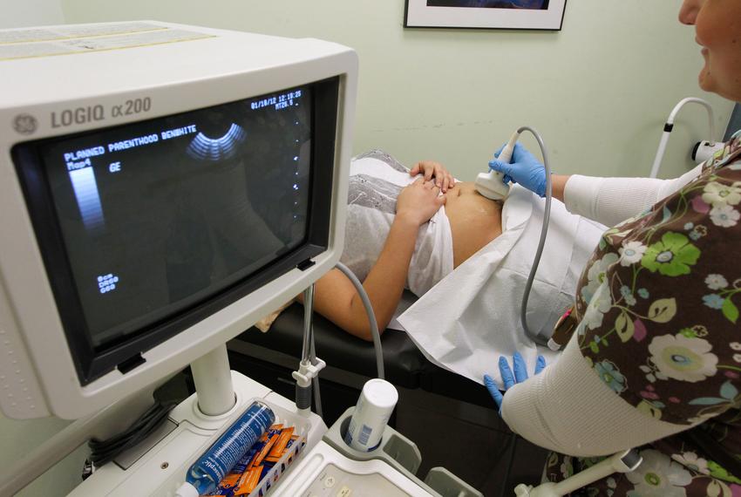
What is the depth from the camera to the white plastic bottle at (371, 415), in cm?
64.5
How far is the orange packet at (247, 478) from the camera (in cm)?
59.3
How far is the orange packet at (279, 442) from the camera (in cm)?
65.0
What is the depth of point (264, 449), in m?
0.640
